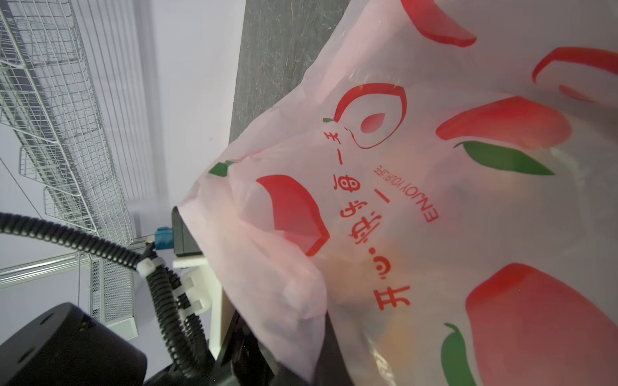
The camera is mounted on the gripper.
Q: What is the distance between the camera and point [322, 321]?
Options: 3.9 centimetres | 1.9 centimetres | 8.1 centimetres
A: 8.1 centimetres
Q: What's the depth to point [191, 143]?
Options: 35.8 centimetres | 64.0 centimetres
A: 64.0 centimetres
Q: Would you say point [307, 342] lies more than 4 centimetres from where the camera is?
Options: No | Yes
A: Yes
